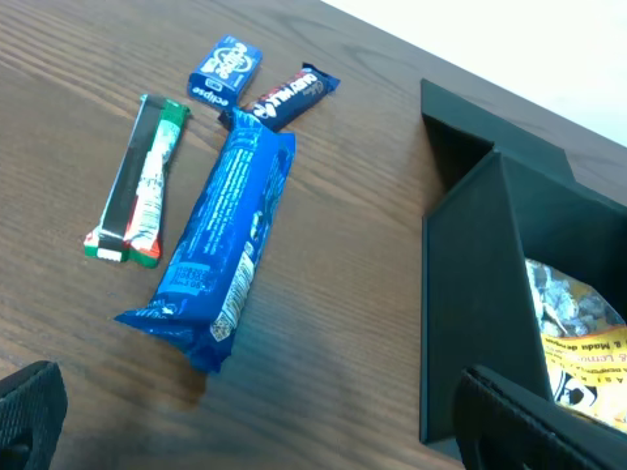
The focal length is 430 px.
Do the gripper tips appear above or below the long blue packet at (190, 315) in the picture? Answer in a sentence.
The gripper tips appear below the long blue packet at (190, 315) in the picture.
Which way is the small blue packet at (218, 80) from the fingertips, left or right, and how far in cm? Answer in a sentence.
The off-center distance of the small blue packet at (218, 80) from the gripper centerline is 2.8 centimeters to the left.
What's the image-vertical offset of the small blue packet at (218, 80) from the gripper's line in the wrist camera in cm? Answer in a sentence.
Aligning the fingers with the small blue packet at (218, 80), as seen in the wrist camera, takes a vertical move of 3.7 centimeters up.
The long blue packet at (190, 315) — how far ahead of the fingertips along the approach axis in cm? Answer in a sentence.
Looking down the gripper's axis, the fingertips are behind the long blue packet at (190, 315) by 8.1 centimeters.
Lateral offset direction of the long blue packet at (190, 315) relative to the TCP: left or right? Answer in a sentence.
Relative to my fingers, the long blue packet at (190, 315) is on my left.
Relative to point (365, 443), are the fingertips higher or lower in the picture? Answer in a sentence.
In the picture, the fingertips appear higher than point (365, 443).
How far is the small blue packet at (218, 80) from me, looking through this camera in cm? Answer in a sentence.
The small blue packet at (218, 80) has a depth from the camera of 32.3 centimeters.
